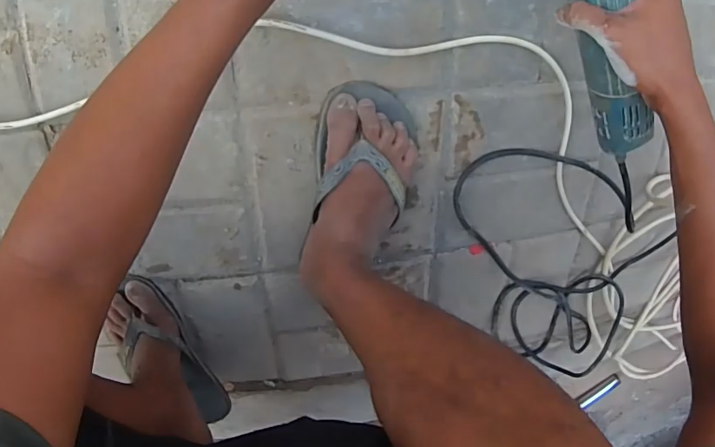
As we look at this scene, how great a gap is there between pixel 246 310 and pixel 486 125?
0.370m

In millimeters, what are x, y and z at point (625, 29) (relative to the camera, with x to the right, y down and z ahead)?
(188, -131, 324)

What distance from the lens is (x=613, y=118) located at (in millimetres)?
404

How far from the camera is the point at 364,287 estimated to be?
1.570 feet

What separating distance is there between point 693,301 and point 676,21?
0.215m

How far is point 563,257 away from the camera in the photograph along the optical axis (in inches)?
28.42

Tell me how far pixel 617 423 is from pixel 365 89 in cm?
108.8

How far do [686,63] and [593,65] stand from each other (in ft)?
0.256

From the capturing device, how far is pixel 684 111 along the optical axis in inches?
12.89

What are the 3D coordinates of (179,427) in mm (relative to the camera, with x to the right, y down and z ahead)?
(-202, 236, 555)

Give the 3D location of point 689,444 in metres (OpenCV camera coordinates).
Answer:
(0.223, 0.167, 0.299)

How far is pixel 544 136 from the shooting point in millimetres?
578

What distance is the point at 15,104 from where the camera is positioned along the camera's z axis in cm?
46.1

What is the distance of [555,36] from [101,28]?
0.465 m

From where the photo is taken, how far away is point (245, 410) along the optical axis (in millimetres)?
780

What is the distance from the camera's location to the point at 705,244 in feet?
1.099

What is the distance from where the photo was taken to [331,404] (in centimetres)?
83.0
